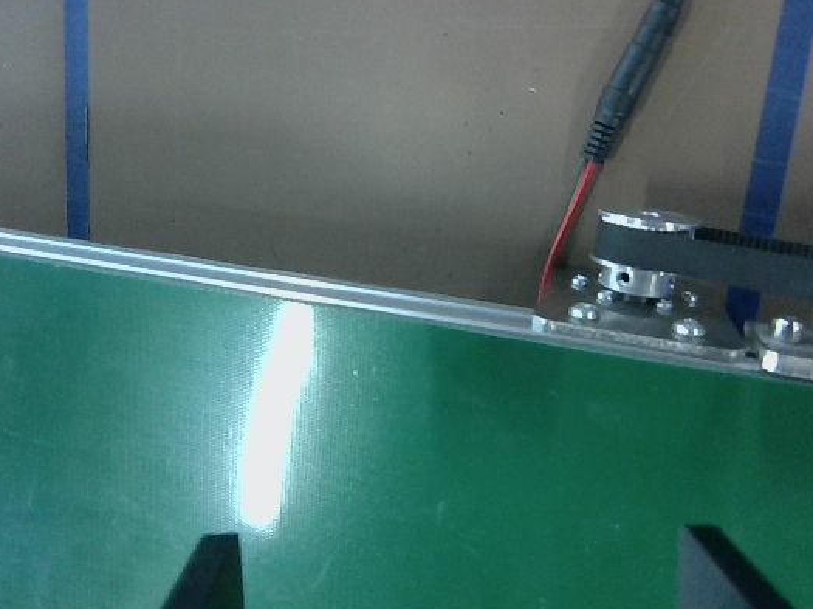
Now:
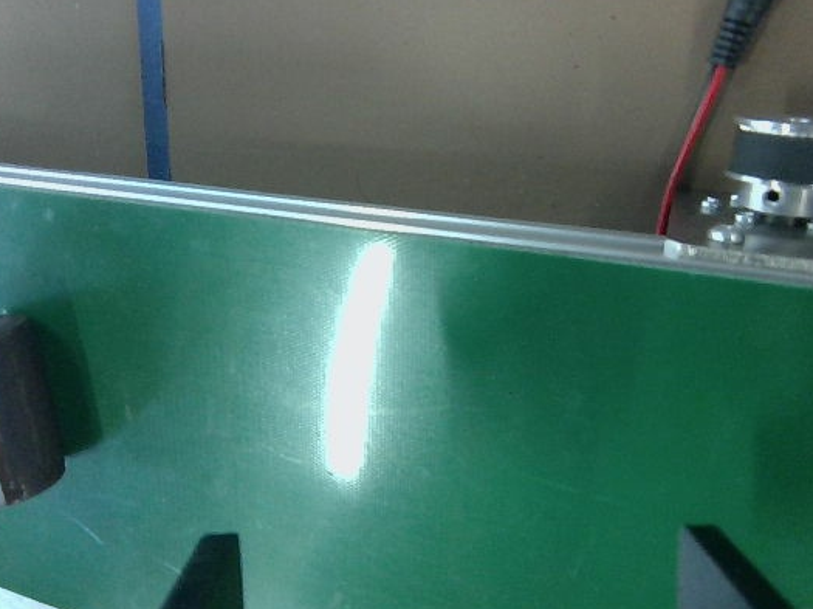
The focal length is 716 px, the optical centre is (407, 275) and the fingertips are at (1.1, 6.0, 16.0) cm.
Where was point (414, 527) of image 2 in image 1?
[334, 565]
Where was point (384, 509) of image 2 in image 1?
[308, 545]
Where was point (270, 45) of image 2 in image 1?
[193, 116]
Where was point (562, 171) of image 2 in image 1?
[459, 244]
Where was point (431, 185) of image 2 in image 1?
[339, 252]
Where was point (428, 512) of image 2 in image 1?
[349, 548]
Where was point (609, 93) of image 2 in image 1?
[498, 178]
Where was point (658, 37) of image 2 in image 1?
[540, 132]
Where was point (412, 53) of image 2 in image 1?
[326, 132]
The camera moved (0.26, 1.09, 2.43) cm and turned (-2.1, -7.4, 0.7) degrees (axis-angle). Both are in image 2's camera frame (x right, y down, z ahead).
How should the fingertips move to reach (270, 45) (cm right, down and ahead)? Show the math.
Match in image 1: (193, 116)
Lens distortion: small
With the camera's turn undone = (193, 116) rotated by (2.1, 7.4, -0.7) degrees = (287, 95)
Parallax in y = 95 - 45 = 50 px
Pixels from centre = 95 - 275 = -180 px
Depth = (focal length * move down - pixels from centre * move ahead) / parallax = (716 * 1.09 - (-180) * 2.43) / 50 = (780.44 - (-437.4)) / 50 = 1217.84 / 50 = 24.4 cm
Right of the camera = (x - centre x) * depth / focal length = (270 - 407) * 24.4 / 716 = -4.7 cm
Down from the camera = (y - centre y) * depth / focal length = (45 - 275) * 24.4 / 716 = -7.8 cm
From the fingertips = (right, down, depth) - fingertips = (-4.7, -7.8, 24.4) - (1.1, 6.0, 16.0) = (-5.8, -13.8, 8.4) cm
Is that point where the fingertips would close? no
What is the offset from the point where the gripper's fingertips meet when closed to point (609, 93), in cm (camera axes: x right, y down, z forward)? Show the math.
Match in image 1: (498, 178)
Lens distortion: small
With the camera's turn undone = (498, 178) rotated by (2.1, 7.4, -0.7) degrees = (593, 147)
Parallax in y = 147 - 93 = 54 px
Pixels from centre = 147 - 275 = -128 px
Depth = (focal length * move down - pixels from centre * move ahead) / parallax = (716 * 1.09 - (-128) * 2.43) / 54 = (780.44 - (-311.04)) / 54 = 1091.48 / 54 = 20.2 cm
Right of the camera = (x - centre x) * depth / focal length = (609 - 407) * 20.2 / 716 = 5.7 cm
Down from the camera = (y - centre y) * depth / focal length = (93 - 275) * 20.2 / 716 = -5.1 cm
From the fingertips = (right, down, depth) - fingertips = (5.7, -5.1, 20.2) - (1.1, 6.0, 16.0) = (4.6, -11.1, 4.2) cm
Is that point where the fingertips would close? no
